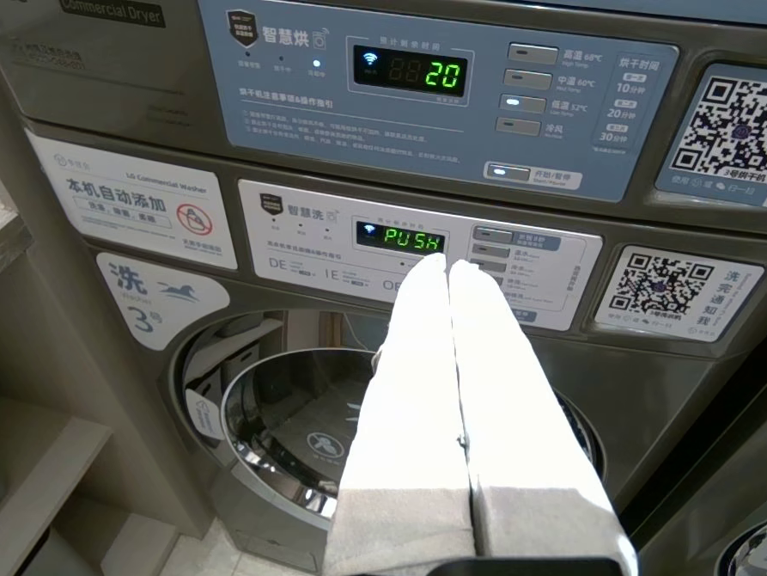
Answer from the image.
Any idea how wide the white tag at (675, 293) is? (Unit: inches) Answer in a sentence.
Side to side, the width of the white tag at (675, 293) is about 4.0 in.
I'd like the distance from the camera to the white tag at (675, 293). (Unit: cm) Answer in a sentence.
In this image, the depth of the white tag at (675, 293) is roughly 43.6 cm.
